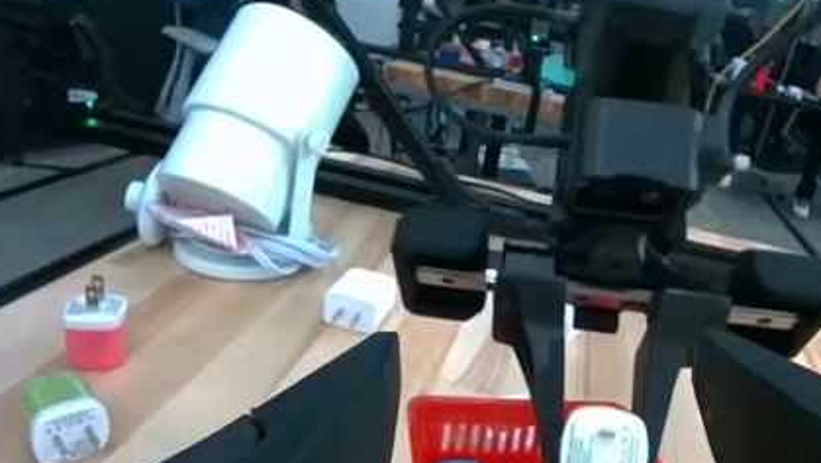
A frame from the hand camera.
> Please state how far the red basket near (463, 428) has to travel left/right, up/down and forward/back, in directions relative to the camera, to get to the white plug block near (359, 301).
left by 3 in / up by 2 in / forward by 5 in
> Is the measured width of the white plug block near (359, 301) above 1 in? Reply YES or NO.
YES
